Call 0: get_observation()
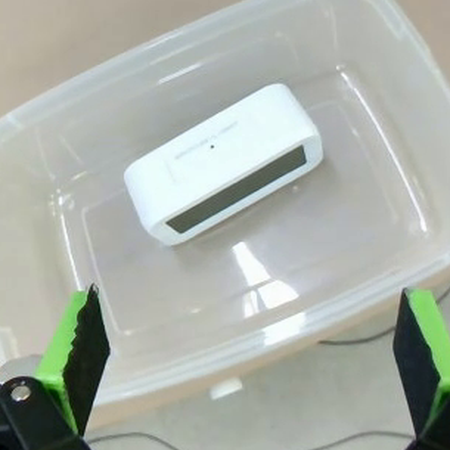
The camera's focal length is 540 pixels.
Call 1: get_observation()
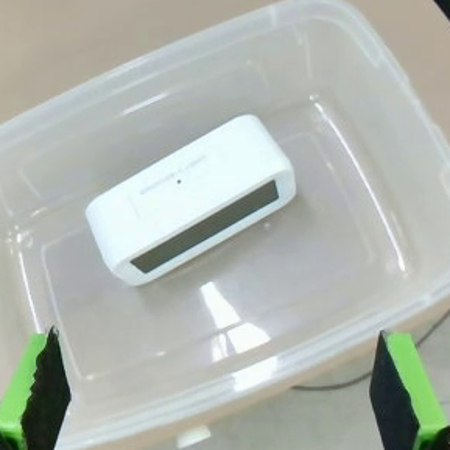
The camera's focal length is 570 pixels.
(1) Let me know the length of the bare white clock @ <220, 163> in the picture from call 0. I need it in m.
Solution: 0.133
